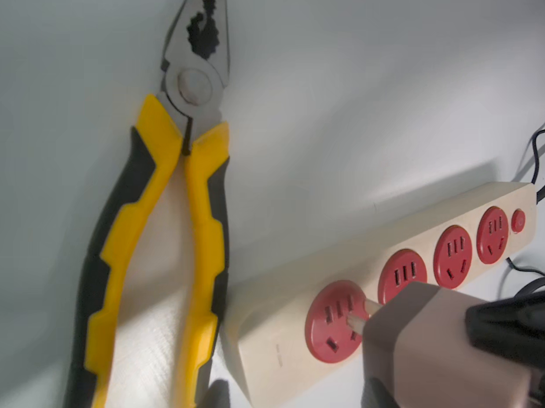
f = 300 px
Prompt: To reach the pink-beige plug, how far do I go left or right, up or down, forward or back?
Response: Approximately 4.0 cm right, 1.8 cm up and 0.4 cm back.

